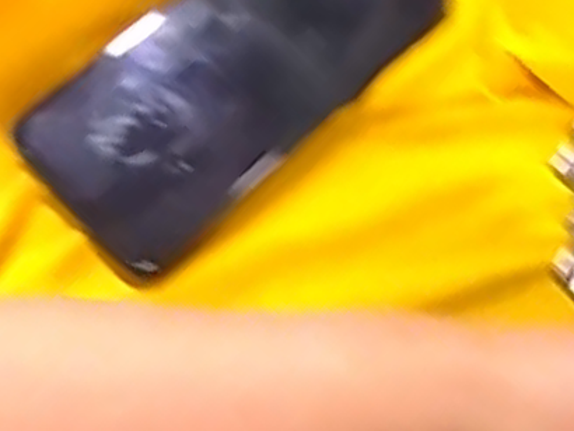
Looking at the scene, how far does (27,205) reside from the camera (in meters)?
0.343

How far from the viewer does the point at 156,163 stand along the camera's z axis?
343 millimetres

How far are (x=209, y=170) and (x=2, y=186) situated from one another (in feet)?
0.245

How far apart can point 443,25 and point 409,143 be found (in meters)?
0.048

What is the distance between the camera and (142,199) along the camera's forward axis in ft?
1.119

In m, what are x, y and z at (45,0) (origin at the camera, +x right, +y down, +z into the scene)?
(-0.093, -0.083, 0.366)

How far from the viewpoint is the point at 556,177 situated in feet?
1.153

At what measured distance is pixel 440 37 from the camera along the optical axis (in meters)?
0.358

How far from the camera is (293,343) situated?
0.812ft

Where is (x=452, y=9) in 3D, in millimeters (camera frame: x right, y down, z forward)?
(64, -79, 360)

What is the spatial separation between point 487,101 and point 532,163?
0.095 ft

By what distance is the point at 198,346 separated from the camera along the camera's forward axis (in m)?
0.256

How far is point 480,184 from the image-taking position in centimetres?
35.1

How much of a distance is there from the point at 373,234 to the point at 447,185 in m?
0.035

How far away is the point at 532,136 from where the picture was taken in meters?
0.356

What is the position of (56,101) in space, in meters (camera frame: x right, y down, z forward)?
(-0.083, -0.041, 0.343)

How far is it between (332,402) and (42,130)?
163mm

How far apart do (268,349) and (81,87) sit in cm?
14.2
